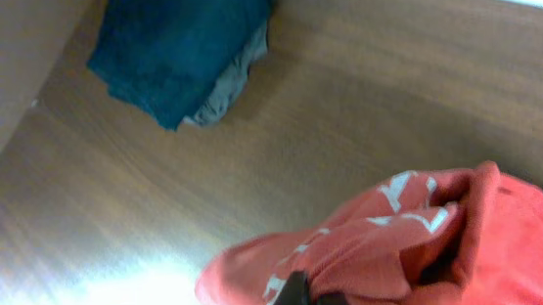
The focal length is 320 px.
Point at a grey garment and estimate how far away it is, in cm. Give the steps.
Location: (231, 81)
Endpoints: (198, 124), (266, 40)
Size in pixels = √((266 − 198)² + (124 − 40)²) = 108 px
True size ≈ 15.9 cm
Distance = focal length × true size ÷ size in pixels = 320 × 15.9 ÷ 108 = 47.1 cm
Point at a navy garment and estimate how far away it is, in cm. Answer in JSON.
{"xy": [172, 40], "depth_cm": 45.1}
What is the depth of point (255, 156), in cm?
43.5
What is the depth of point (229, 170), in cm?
44.4
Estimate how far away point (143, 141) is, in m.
0.513
